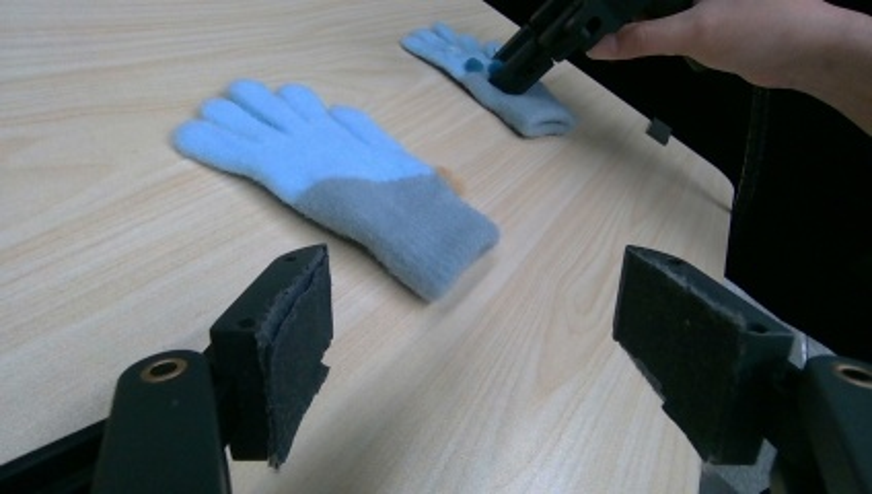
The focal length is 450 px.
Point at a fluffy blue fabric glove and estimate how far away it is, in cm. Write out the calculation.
Pixel: (307, 149)
Edge pixels: (214, 99), (478, 256)
Size in the image = √((478 - 214)² + (256 - 99)²) = 307 px
True size ≈ 13.1 cm
Distance from the camera = focal length × true size / size in the image = 450 × 13.1 / 307 = 19.2 cm
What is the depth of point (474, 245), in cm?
18.0
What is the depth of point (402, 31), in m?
0.329
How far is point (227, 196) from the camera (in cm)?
16.8
